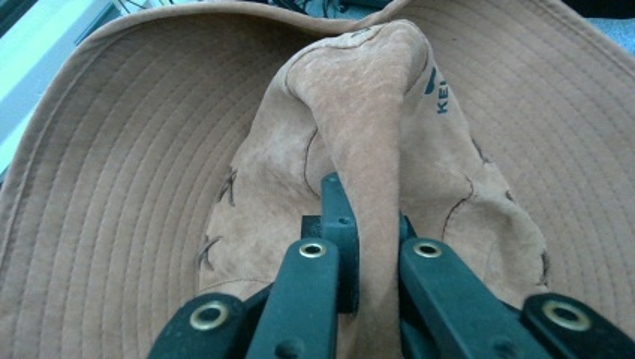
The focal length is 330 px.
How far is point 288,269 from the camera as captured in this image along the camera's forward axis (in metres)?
0.068

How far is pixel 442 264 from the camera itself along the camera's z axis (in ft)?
0.226

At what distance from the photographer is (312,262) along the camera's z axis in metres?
0.070

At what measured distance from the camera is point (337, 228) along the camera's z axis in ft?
0.276

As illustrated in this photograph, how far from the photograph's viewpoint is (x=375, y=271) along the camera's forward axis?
0.080 m

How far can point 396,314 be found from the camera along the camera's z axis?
77mm

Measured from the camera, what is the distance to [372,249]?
0.081m

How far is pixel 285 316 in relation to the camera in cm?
5.6
